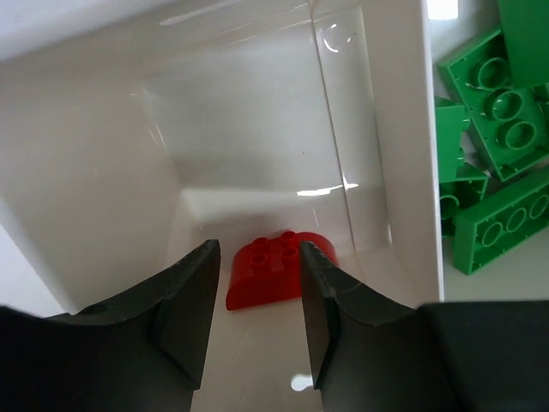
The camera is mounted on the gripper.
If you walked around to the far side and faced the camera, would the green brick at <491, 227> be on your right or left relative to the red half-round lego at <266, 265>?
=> left
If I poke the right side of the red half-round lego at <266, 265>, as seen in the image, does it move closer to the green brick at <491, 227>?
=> no
